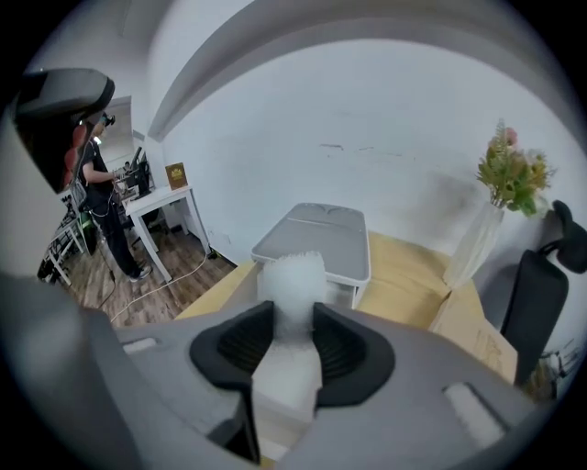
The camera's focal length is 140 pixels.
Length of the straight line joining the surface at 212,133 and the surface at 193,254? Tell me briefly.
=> Just about 1.317 metres.
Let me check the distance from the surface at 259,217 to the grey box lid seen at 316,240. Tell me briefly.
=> Estimated: 0.559 metres.
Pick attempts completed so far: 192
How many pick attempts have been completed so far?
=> So far, 192 pick attempts have been completed.
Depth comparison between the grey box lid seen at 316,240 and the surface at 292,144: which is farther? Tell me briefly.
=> The surface at 292,144.
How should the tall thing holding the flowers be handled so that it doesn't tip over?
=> Grip its body gently and keep it upright.
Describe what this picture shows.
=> A gripper holds something white and fluffy-looking over a table with a yellow cloth, a grey-lidded container and a vase of flowers, while a person stands by a white table in the background.
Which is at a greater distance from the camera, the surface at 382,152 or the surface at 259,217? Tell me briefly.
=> The surface at 259,217, by depth.
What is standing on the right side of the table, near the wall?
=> It is a white vase holding a bunch of flowers.
